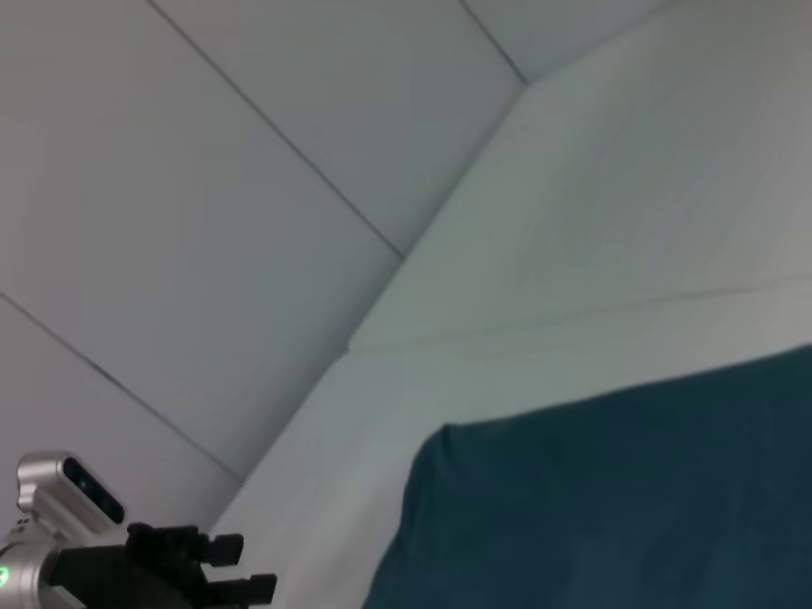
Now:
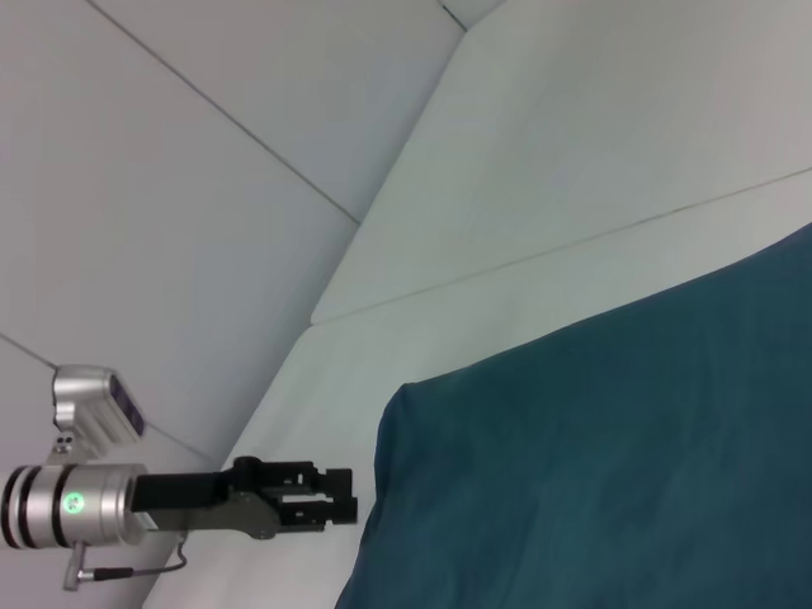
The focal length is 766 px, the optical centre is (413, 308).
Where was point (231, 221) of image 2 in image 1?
[281, 243]
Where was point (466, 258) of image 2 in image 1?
[512, 307]
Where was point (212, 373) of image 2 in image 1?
[245, 389]
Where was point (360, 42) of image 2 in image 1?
[425, 85]
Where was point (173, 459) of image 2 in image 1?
[197, 469]
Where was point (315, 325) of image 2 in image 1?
[350, 352]
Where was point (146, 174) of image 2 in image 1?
[207, 189]
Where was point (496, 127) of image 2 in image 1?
[551, 183]
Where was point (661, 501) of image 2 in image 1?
[703, 577]
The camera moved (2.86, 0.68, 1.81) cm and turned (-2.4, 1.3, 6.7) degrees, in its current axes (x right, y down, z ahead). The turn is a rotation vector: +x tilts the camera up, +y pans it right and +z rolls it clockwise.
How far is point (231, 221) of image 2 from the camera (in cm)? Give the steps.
In image 1: (281, 243)
Lens distortion: small
Without the rotation = (281, 243) rotated by (2.4, -1.3, -6.7) degrees = (254, 227)
Shift in x = 254 - 231 = 23 px
Pixels from centre = 254 - 413 = -159 px
Depth = (focal length * move right - pixels from centre * move ahead) / shift = (766 * 2.86 - (-159) * 1.81) / 23 = (2190.76 - (-287.79)) / 23 = 2478.55 / 23 = 107.8 cm
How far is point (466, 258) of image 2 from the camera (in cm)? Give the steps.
In image 1: (512, 307)
Lens distortion: small
Without the rotation = (512, 307) rotated by (2.4, -1.3, -6.7) degrees = (492, 264)
Shift in x = 492 - 466 = 26 px
Pixels from centre = 492 - 413 = 79 px
Depth = (focal length * move right - pixels from centre * move ahead) / shift = (766 * 2.86 - 79 * 1.81) / 26 = (2190.76 - 142.99) / 26 = 2047.77 / 26 = 78.8 cm
